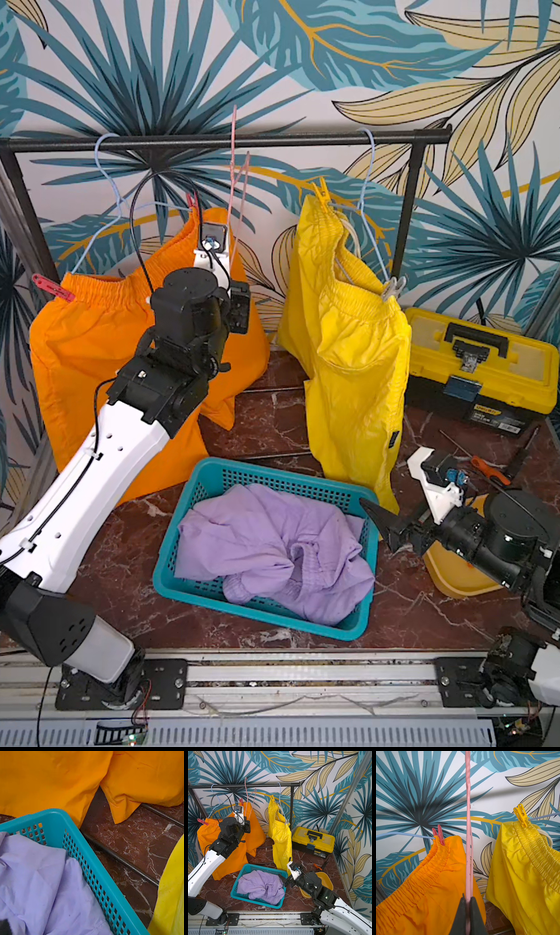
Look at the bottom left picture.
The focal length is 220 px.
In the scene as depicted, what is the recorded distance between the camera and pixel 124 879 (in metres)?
0.47

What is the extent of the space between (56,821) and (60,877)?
0.382ft

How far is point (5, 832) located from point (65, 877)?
13.2 cm

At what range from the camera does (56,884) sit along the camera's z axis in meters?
0.38

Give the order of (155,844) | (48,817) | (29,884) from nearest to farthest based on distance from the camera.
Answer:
(29,884) → (48,817) → (155,844)

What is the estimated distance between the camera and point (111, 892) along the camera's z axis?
332 mm

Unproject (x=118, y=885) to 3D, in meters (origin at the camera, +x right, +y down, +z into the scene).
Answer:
(0.056, 0.077, 0.464)

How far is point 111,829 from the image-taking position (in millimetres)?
565

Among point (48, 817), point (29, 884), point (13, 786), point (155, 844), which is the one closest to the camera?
point (29, 884)

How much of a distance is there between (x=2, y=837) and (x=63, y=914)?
0.16 metres

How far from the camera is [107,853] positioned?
1.690 ft

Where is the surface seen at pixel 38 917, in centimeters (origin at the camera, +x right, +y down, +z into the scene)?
(-7.6, 9.8, 36.1)

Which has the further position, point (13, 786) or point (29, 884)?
point (13, 786)

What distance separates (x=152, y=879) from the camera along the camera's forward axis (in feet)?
1.51

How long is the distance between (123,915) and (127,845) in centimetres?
23.6

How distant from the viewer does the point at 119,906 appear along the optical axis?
1.055ft

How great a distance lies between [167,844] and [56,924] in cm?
30.6

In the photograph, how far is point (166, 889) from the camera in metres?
0.41

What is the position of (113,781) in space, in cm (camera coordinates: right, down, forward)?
(5.6, -14.6, 54.3)

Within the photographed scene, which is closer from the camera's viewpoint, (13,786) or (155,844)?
(155,844)

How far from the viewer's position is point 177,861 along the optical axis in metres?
0.42

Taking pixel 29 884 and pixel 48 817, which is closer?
pixel 29 884

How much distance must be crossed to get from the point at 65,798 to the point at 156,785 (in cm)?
23.4
